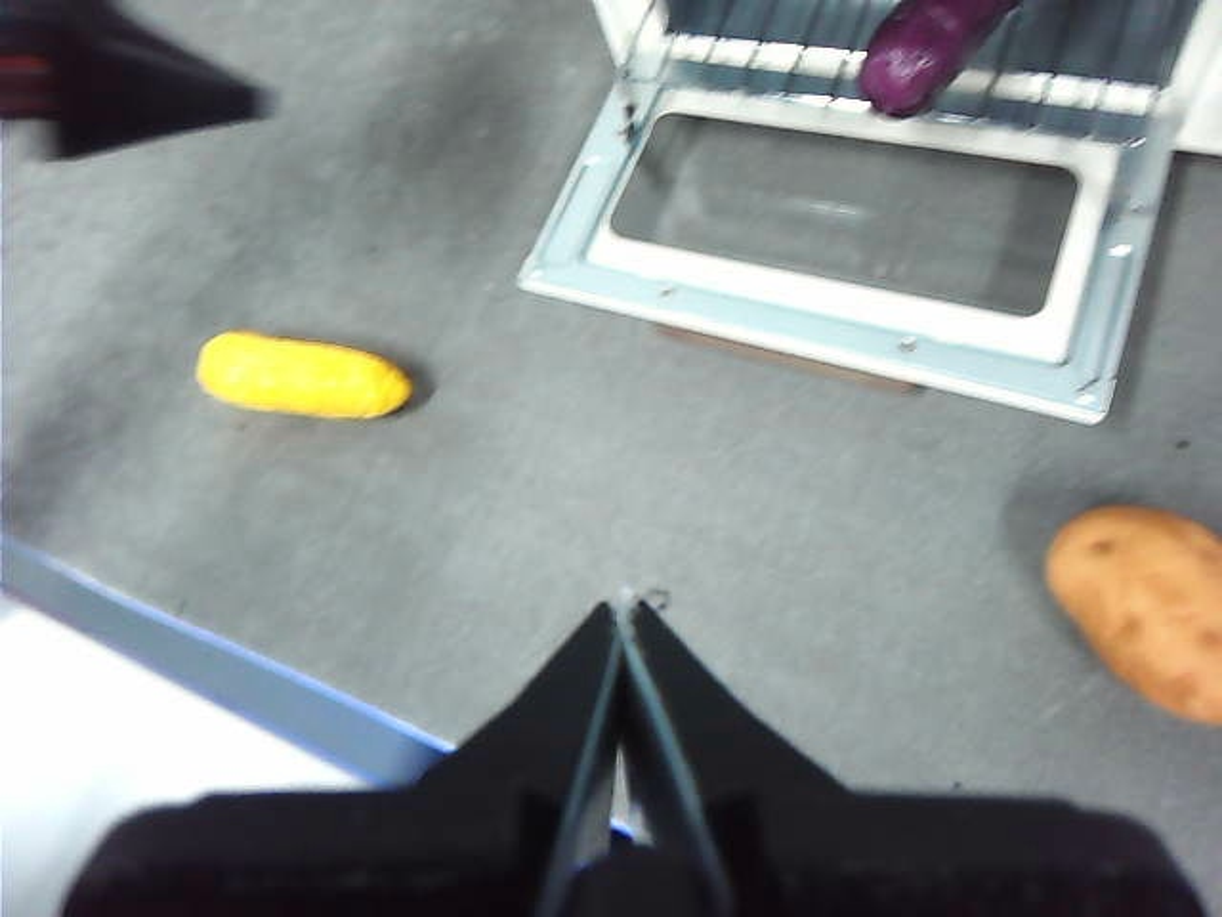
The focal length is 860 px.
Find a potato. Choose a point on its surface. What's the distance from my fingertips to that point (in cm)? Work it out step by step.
Where the fingertips would meet: at (625, 621), depth ≈ 13.4 cm
Potato: at (1144, 608), depth ≈ 32.8 cm
Ahead = object depth - fingertip depth = 32.8 - 13.4 = 19.4 cm
Right of the fingertips ≈ 19.7 cm
Down from the fingertips ≈ 3.2 cm
Total distance = sqrt(ahead^2 + right^2 + down^2) = sqrt(19.4^2 + 19.7^2 + 3.2^2) = 27.8 cm
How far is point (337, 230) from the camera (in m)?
0.57
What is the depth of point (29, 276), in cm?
62.6
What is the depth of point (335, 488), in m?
0.50
